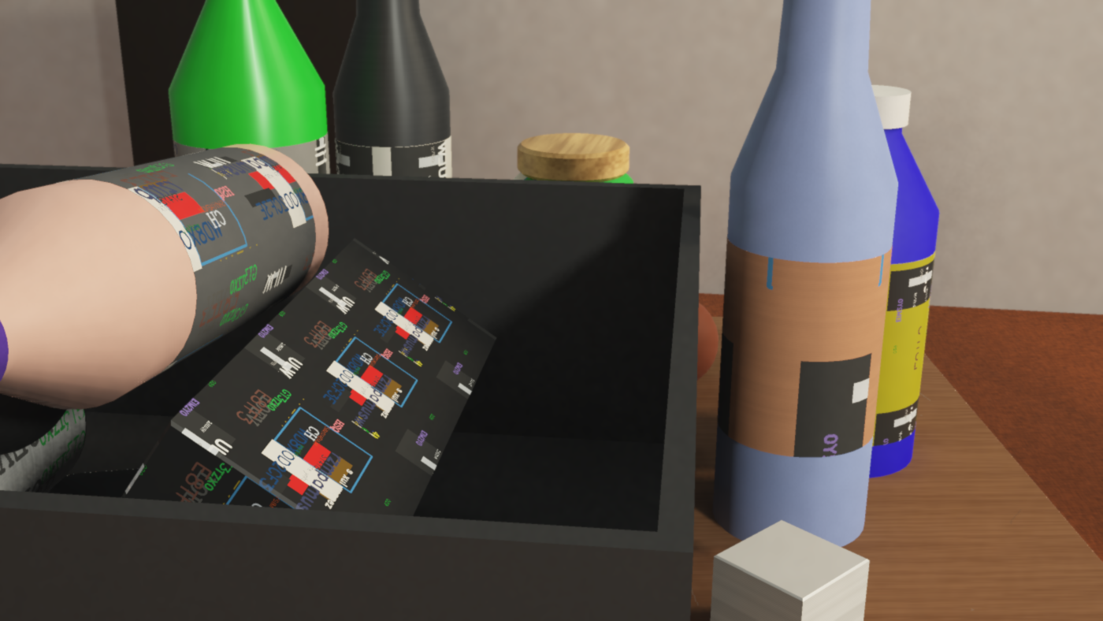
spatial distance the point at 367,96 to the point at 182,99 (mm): 99
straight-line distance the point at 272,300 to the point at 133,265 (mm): 107
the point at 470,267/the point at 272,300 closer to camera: point at 272,300
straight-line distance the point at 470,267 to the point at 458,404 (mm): 135
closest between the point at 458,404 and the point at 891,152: point at 458,404
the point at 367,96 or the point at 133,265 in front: point at 133,265
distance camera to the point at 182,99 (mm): 530
